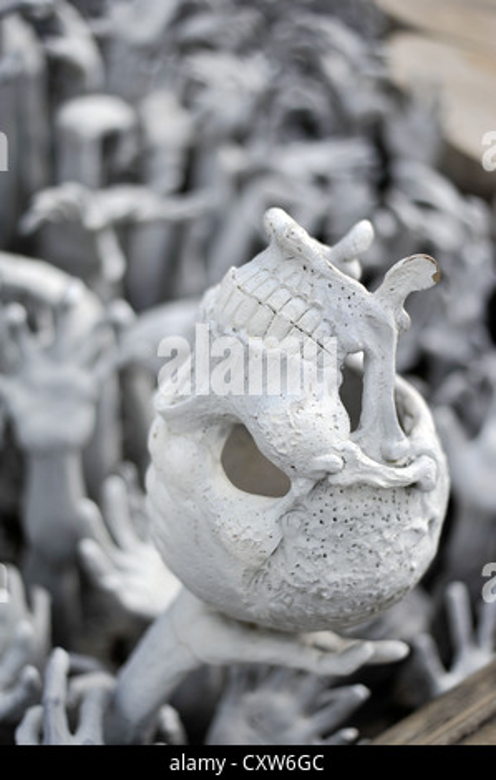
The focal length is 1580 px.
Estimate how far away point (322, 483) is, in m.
0.94
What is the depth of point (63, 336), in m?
1.37
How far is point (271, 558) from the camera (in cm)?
96.9
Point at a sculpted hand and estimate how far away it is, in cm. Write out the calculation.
Location: (284, 709)
Opposite edges: (218, 711), (367, 697)
Span in pixels = sqrt((367 - 218)^2 + (711 - 697)^2) = 150 px
Physical span: about 11.0 cm
Depth = focal length * physical span / span in pixels = 1580 * 11.0 / 150 = 115.9 cm
